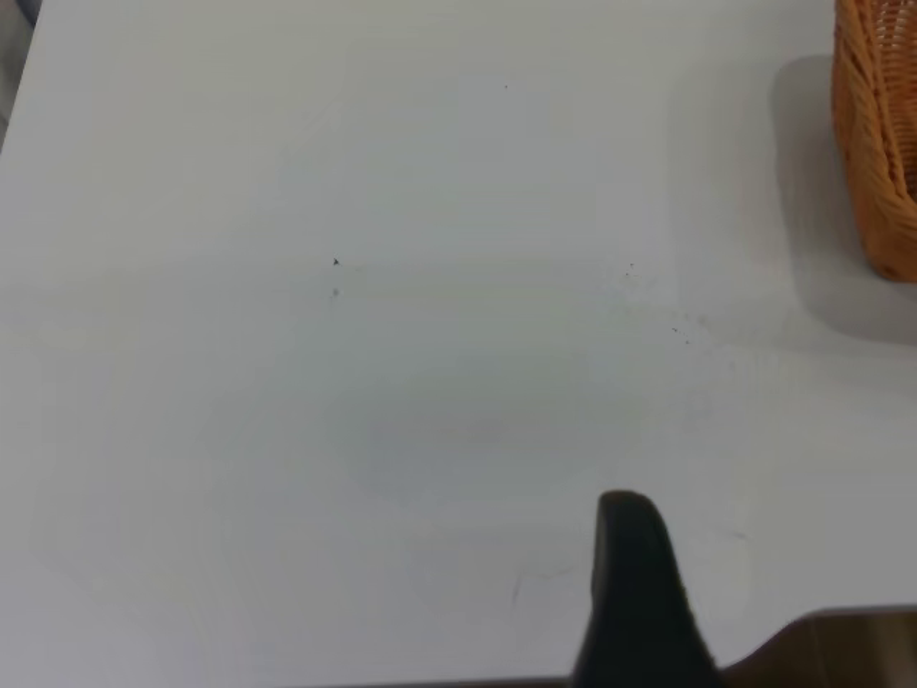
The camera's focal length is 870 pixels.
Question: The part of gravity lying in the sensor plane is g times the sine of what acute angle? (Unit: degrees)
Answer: 27 deg

